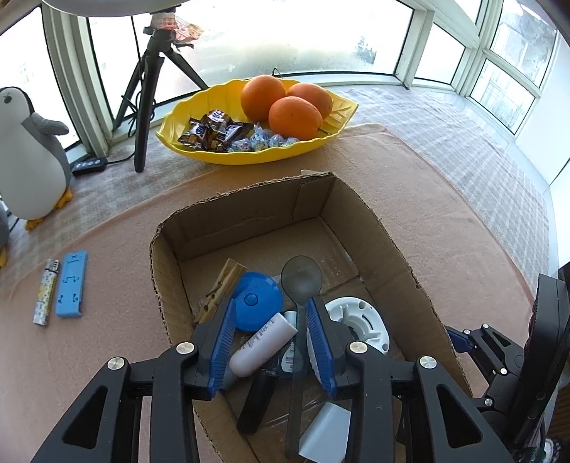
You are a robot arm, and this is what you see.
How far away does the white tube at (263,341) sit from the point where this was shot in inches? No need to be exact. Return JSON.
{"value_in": 6}
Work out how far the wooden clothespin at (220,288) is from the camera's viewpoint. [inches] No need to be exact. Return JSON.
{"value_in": 7}
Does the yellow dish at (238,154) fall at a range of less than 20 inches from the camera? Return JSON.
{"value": true}
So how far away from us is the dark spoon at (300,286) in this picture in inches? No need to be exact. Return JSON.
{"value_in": 8}
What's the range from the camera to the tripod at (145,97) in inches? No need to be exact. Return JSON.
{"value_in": 9}
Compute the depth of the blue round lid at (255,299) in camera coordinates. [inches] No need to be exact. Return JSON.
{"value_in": 7}
